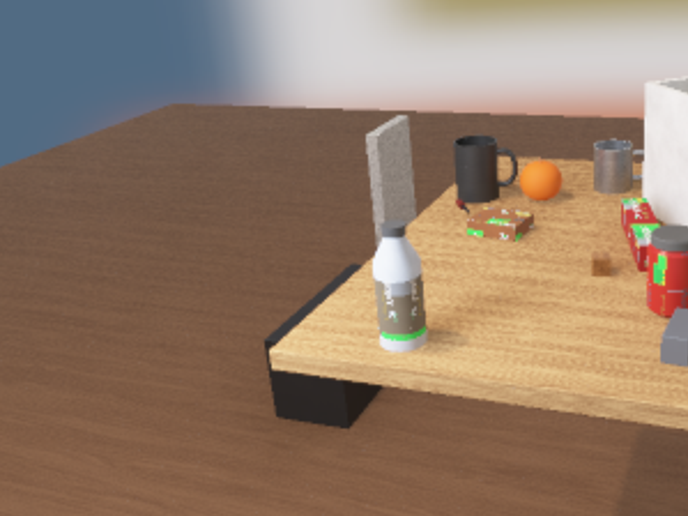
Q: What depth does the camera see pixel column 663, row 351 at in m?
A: 0.96
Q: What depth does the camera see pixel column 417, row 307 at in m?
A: 1.05
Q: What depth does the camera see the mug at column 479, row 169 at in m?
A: 1.51
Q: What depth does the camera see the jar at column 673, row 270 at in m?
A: 1.03
